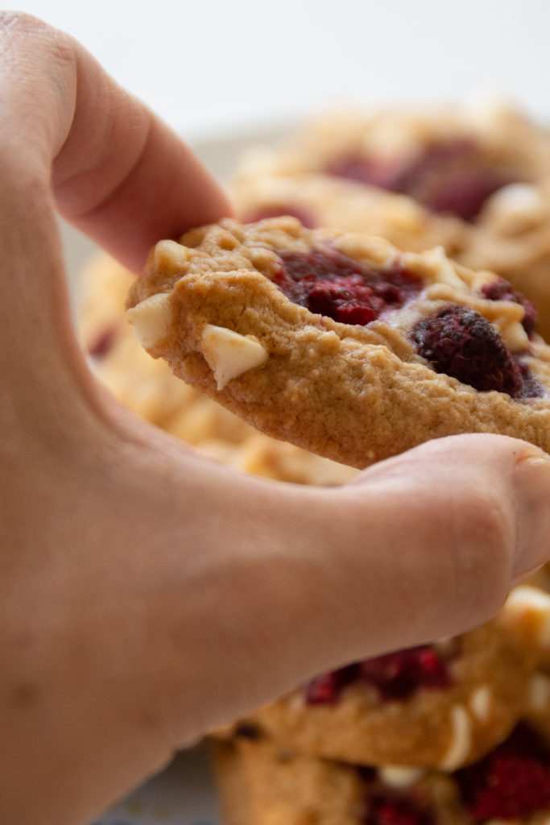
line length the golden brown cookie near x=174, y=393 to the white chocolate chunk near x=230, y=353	10 cm
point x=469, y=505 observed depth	12 cm
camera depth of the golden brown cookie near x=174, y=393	23 cm
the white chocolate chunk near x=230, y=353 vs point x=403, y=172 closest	the white chocolate chunk near x=230, y=353
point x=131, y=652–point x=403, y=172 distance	16 cm
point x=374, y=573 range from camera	12 cm
